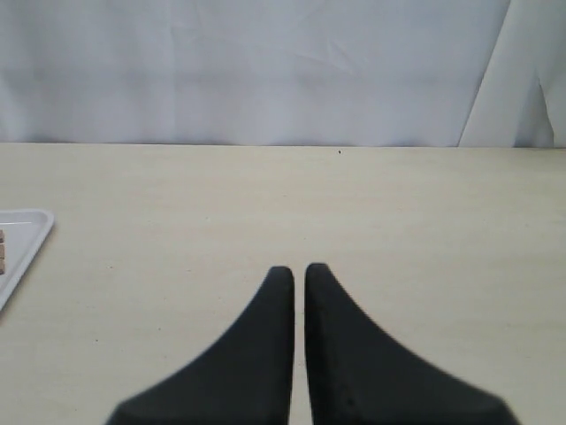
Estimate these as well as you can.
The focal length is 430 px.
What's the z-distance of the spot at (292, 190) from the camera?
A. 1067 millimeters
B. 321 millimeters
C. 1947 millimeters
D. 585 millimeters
D
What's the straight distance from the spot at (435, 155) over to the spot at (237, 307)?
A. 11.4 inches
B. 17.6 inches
B
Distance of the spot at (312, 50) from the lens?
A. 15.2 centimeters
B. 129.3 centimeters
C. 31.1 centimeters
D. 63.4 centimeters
D
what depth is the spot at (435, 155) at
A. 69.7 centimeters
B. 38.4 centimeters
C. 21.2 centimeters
A
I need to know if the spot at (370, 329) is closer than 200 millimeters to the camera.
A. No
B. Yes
B
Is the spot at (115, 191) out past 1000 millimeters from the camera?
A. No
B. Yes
A
